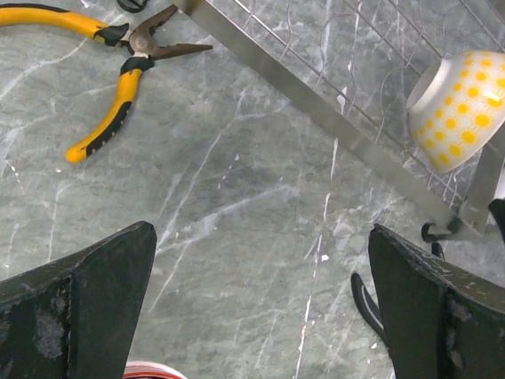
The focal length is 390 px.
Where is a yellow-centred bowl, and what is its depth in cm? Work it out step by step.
Position in the image: (467, 91)
Edge pixels: (432, 64), (496, 129)
Apparent size = sqrt((496 - 432)^2 + (129 - 64)^2) = 91 px
Real size ≈ 7.8 cm
Distance = focal length * real size / apparent size = 390 * 7.8 / 91 = 33.4 cm
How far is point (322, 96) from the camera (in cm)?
38.5
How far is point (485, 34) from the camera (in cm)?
53.1
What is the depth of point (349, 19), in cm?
41.2
